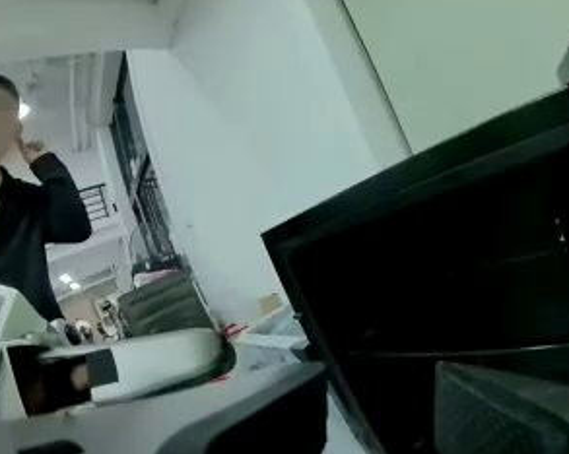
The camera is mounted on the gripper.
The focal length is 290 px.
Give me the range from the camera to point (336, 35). 99 cm
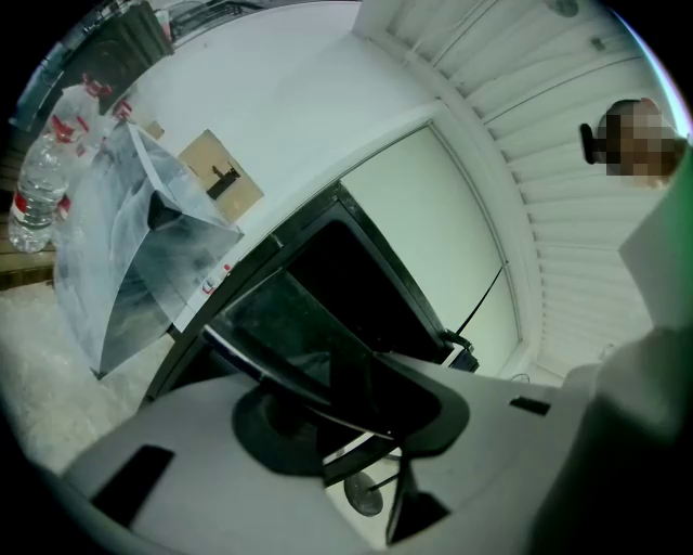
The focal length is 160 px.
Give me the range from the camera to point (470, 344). 25 cm
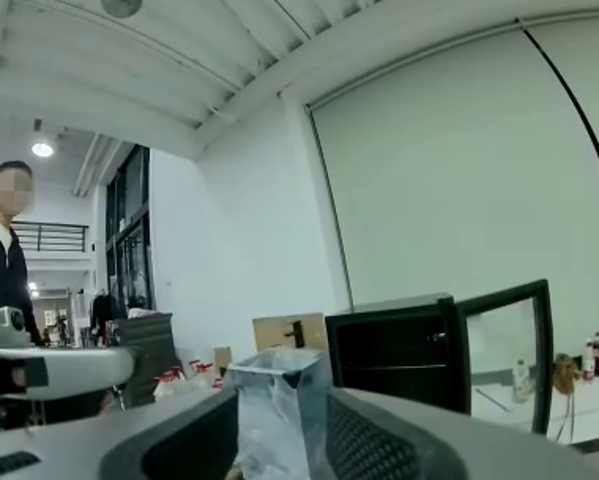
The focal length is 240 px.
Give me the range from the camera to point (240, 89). 192 cm
